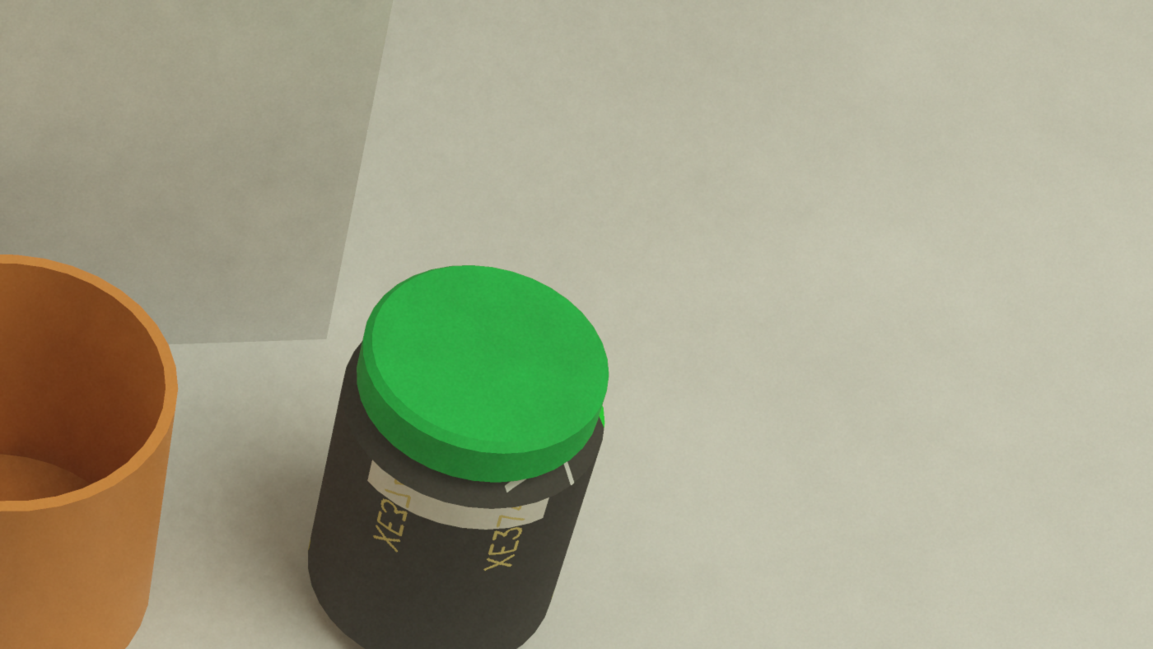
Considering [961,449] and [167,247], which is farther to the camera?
[961,449]

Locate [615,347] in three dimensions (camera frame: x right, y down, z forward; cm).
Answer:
(1.2, 0.7, 80.8)

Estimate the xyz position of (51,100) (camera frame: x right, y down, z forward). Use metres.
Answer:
(-0.134, -0.057, 0.694)

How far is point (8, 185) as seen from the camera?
28.09 inches

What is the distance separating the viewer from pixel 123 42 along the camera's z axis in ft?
2.25

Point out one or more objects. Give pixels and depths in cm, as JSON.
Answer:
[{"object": "jar", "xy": [458, 462], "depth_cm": 65.2}]

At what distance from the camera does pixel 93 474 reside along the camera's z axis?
727mm

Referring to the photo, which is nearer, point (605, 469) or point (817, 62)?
point (605, 469)

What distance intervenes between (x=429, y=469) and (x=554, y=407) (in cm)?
3.4

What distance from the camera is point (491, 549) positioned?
674mm

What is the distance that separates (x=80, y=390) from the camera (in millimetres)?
707

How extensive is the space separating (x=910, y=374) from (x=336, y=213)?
0.622 feet

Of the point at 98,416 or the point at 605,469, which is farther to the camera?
the point at 605,469

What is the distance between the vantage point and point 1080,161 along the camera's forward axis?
908 mm

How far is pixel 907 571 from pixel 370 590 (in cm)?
16.6

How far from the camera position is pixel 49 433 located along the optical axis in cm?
72.4

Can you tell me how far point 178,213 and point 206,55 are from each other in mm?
58

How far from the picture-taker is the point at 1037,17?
3.134ft
